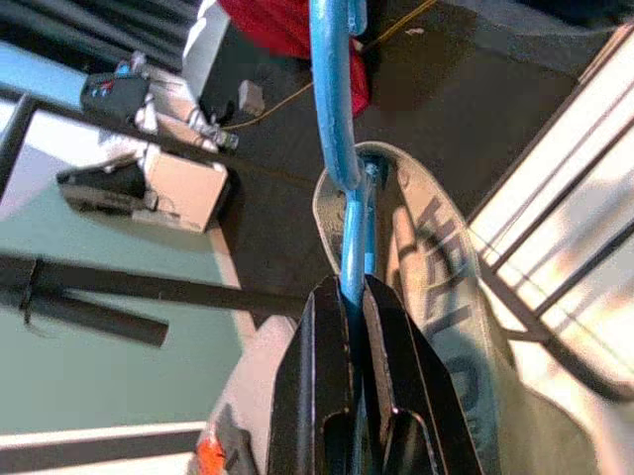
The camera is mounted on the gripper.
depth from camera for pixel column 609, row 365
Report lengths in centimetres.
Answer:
63.0 cm
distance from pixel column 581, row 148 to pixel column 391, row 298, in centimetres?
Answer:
79.0 cm
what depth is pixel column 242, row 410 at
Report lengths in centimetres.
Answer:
87.4 cm
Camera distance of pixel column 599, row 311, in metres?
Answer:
0.655 m
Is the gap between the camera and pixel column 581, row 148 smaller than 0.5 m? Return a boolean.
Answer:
False
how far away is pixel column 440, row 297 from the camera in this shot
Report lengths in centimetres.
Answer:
12.7 cm
